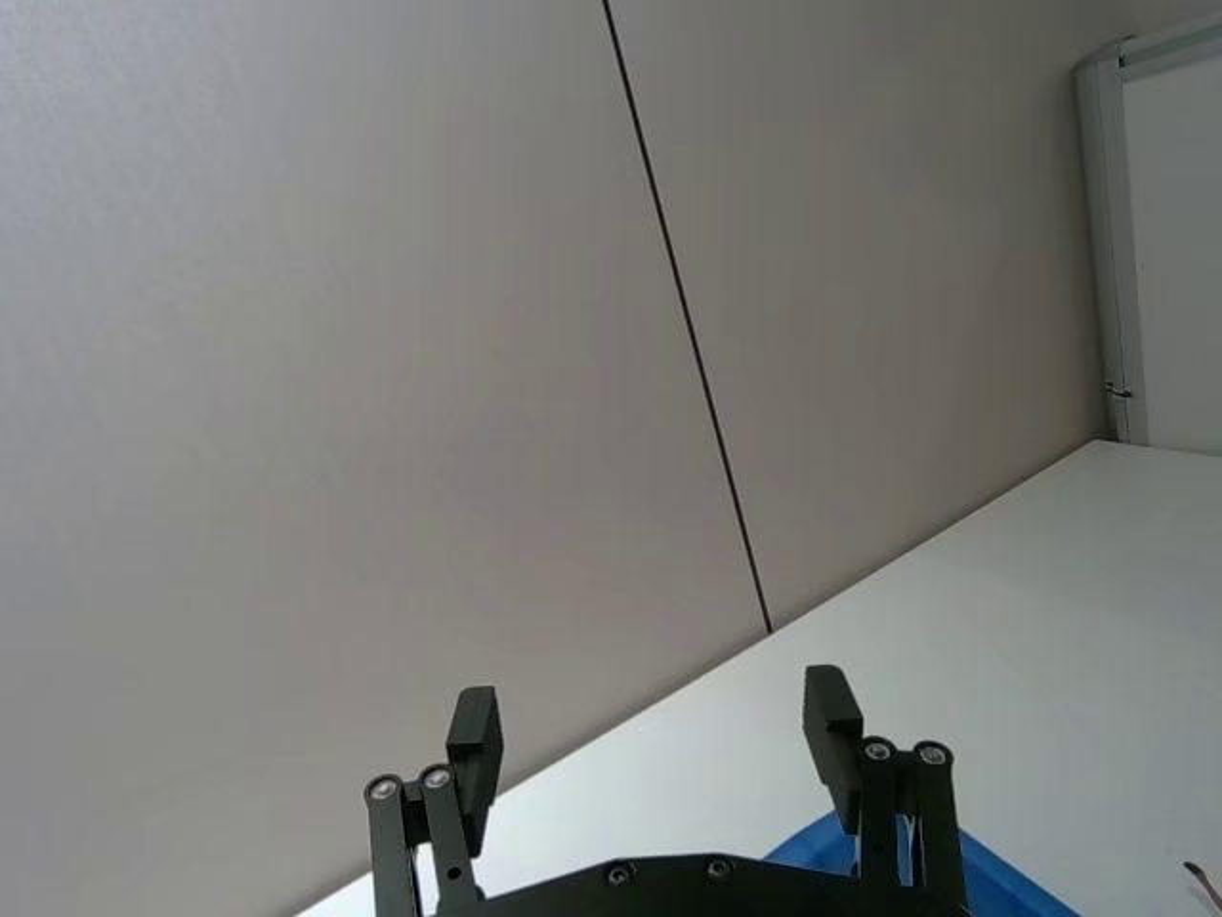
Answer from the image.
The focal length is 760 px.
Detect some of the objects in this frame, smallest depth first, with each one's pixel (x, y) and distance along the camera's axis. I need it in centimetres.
- blue plastic tray: [993, 887]; 29.1 cm
- whiteboard: [1173, 117]; 61.6 cm

